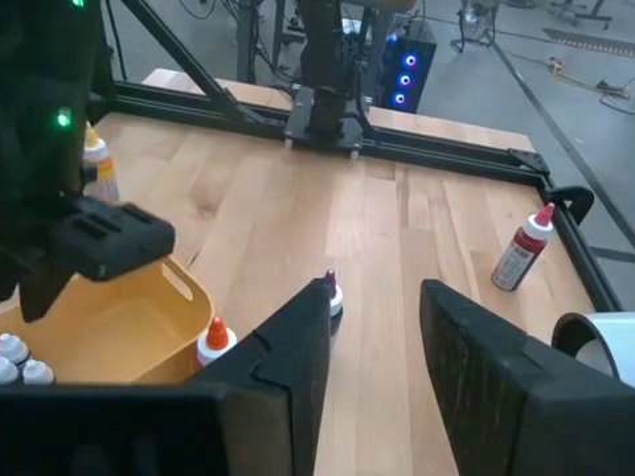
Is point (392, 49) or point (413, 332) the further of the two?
point (392, 49)

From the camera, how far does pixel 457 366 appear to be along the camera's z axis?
0.259 feet

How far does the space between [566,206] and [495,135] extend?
24.1cm

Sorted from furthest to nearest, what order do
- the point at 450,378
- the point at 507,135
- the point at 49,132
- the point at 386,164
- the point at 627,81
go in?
the point at 627,81 → the point at 507,135 → the point at 386,164 → the point at 49,132 → the point at 450,378

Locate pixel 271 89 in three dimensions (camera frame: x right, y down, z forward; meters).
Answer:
(-0.089, -0.292, 0.843)

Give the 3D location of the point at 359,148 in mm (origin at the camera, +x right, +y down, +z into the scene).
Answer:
(66, -141, 677)

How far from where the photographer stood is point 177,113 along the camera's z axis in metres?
0.697

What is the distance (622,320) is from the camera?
1.008ft

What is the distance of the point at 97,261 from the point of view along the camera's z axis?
7.86 inches

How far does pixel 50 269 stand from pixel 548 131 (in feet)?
10.996

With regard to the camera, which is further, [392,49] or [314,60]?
[392,49]

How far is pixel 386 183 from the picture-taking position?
0.653m

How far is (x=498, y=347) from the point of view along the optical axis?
68 millimetres

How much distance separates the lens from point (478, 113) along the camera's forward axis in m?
3.041

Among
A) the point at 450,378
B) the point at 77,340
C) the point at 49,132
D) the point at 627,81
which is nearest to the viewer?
the point at 450,378

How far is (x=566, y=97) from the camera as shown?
3.565 meters

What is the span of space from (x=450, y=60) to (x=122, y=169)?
3879 mm

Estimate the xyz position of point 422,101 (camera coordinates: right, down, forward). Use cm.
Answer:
(76.0, -98.8, 306.8)

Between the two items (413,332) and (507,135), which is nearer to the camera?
(413,332)

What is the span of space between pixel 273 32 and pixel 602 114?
2698mm

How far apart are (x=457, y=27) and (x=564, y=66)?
1123mm

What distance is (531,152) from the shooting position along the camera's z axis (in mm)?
745

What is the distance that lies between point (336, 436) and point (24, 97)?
1.029ft
